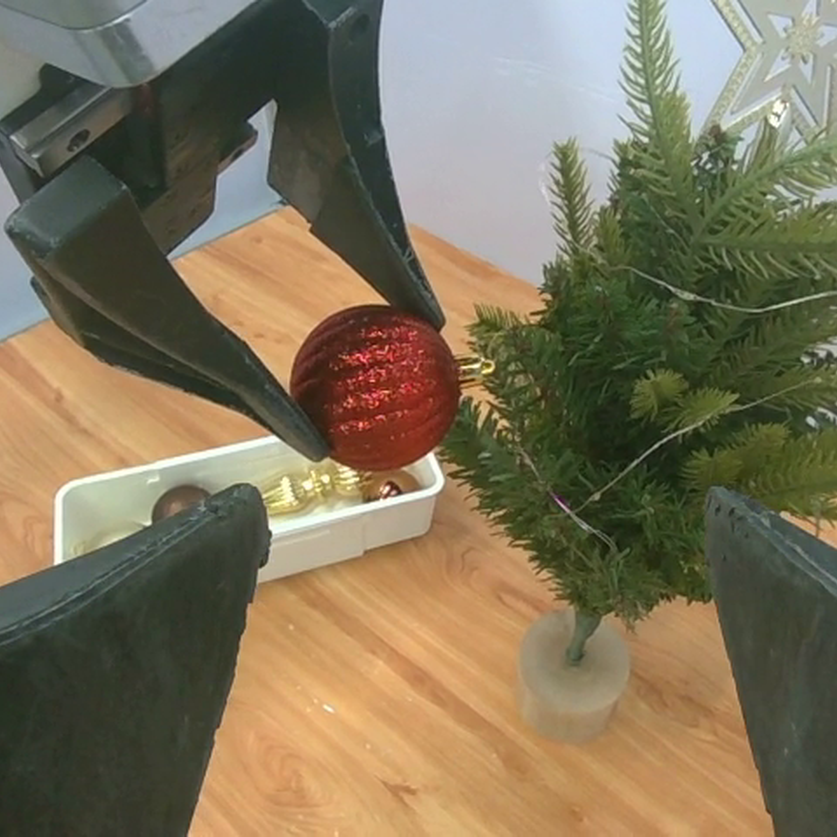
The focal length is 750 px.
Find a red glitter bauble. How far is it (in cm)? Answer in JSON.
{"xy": [377, 374], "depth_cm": 23.7}
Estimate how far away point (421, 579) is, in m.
0.581
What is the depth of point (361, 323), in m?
0.244
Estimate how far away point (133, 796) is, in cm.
9.8
